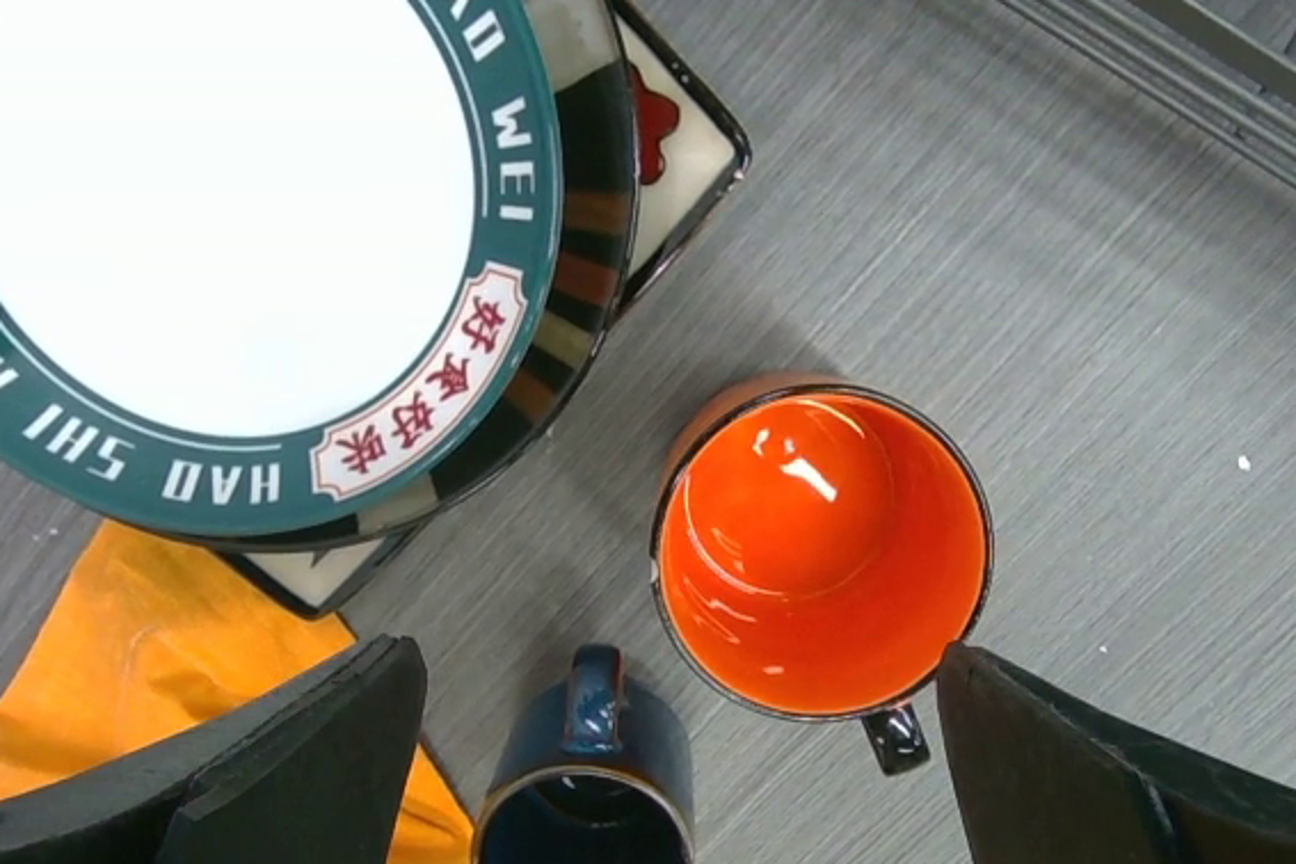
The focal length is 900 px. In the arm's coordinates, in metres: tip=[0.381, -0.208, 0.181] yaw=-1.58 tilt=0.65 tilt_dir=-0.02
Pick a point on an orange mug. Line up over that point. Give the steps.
Orange mug: at (821, 536)
Where the gripper would land: (680, 544)
Offset right in the picture ≈ 0.048 m
Offset up in the picture ≈ -0.014 m
Picture right, in the arm's axes = (cos(yaw), sin(yaw)) = (cos(-1.58), sin(-1.58)) = (-0.009, -1.000)
Picture up, in the arm's axes = (-sin(yaw), cos(yaw)) = (1.000, -0.009)
Move = offset right × picture right + offset up × picture up = 0.048 × (-0.009, -1.000) + (-0.014) × (1.000, -0.009) = (-0.014, -0.048) m
Goal = tip + move = (0.381, -0.208) + (-0.014, -0.048) = (0.367, -0.256) m
Distance to move = √((-0.014)² + (-0.048)²) = 0.050 m
Lined up already (within 0.02 m)? 0.050 ≥ 0.02, so no
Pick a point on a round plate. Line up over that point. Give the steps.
Round plate: at (264, 216)
Where the gripper would land: (680, 544)
Offset right in the picture ≈ -0.120 m
Offset up in the picture ≈ 0.086 m
Picture right, in the arm's axes = (cos(yaw), sin(yaw)) = (cos(-1.58), sin(-1.58)) = (-0.009, -1.000)
Picture up, in the arm's axes = (-sin(yaw), cos(yaw)) = (1.000, -0.009)
Move = offset right × picture right + offset up × picture up = -0.120 × (-0.009, -1.000) + 0.086 × (1.000, -0.009) = (0.087, 0.119) m
Goal = tip + move = (0.381, -0.208) + (0.087, 0.119) = (0.468, -0.089) m
Distance to move = √(0.087² + 0.119²) = 0.147 m
Lined up already (within 0.02 m)? 0.147 ≥ 0.02, so no
